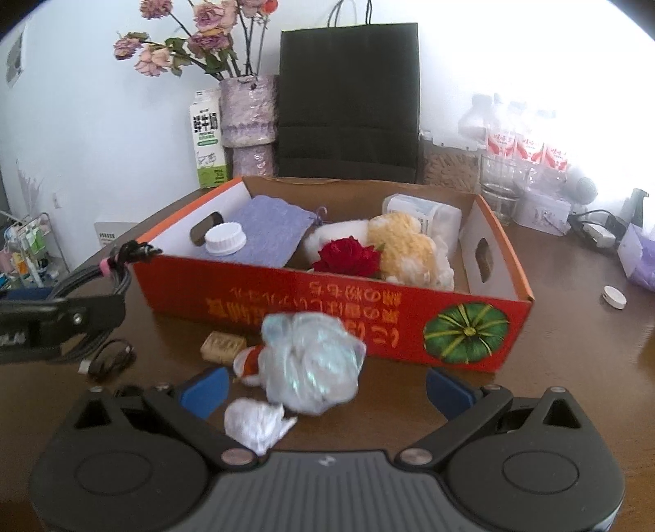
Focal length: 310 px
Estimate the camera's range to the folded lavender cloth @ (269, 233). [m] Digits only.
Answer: 0.300
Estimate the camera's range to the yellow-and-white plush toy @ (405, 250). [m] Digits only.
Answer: 0.254
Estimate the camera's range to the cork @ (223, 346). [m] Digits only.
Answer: 0.222
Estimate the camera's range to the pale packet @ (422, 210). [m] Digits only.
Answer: 0.304
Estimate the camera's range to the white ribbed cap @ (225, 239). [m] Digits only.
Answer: 0.273
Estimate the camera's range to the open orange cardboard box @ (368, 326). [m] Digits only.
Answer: 0.206
